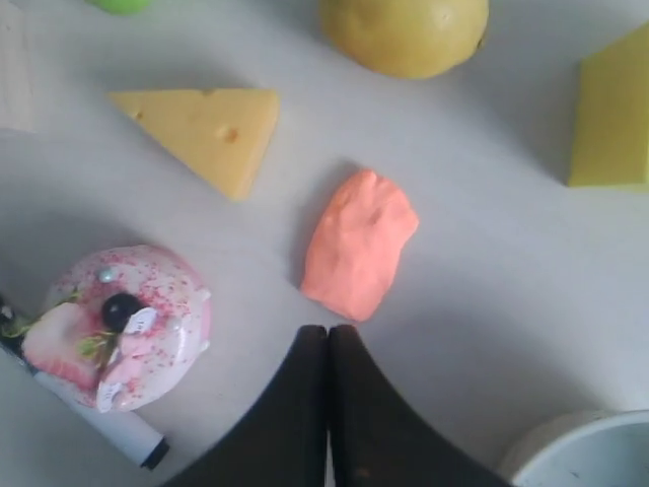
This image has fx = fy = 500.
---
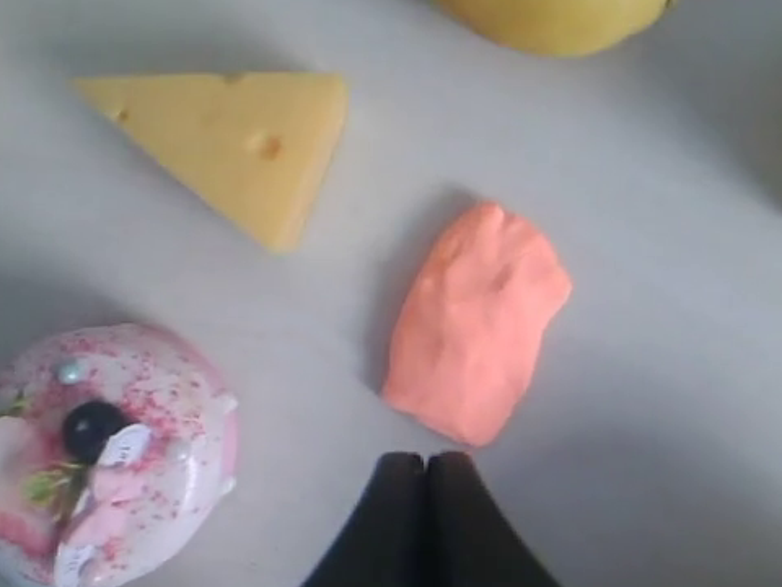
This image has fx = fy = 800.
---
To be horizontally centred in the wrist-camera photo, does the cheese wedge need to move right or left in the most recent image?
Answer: Right
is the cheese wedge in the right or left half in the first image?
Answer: Left
